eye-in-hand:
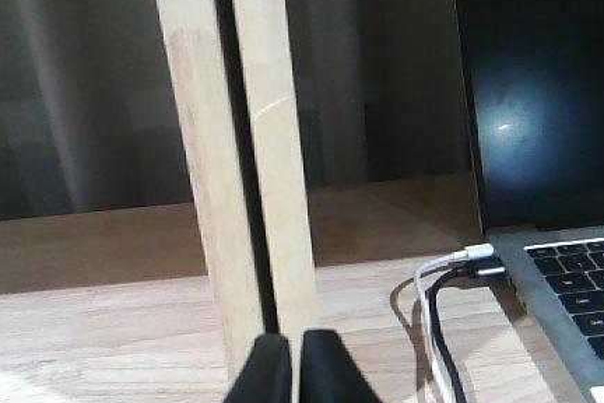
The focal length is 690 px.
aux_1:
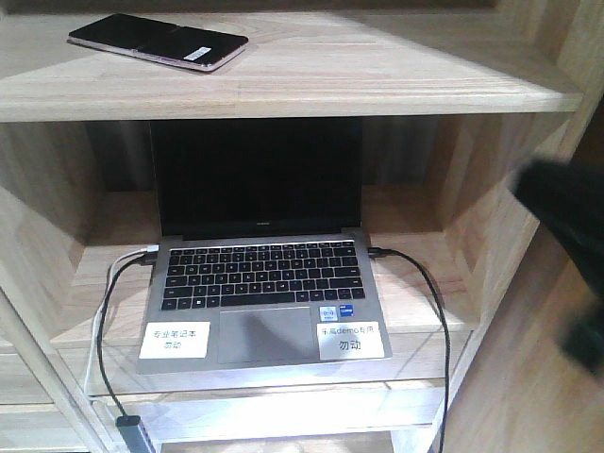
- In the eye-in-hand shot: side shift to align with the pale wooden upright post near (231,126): 2 centimetres left
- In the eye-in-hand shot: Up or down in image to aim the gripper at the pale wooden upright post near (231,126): up
